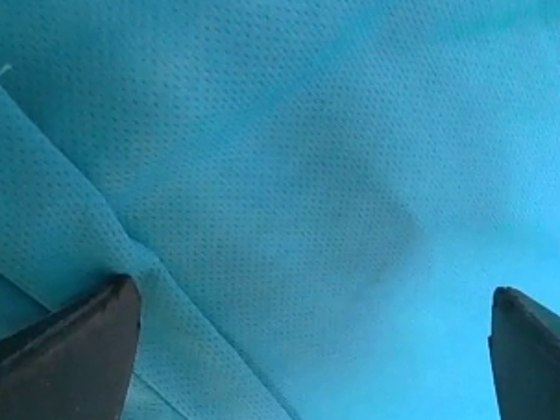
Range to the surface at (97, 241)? 14.1 centimetres
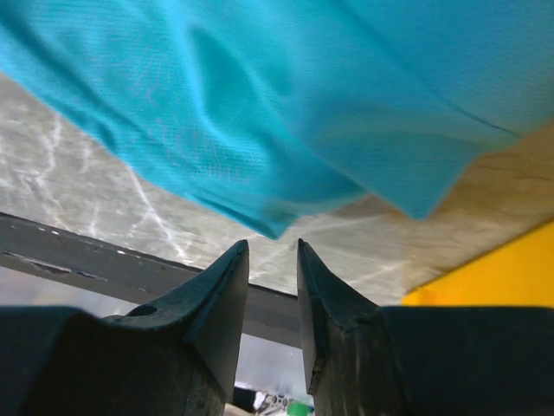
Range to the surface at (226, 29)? 9.0 centimetres
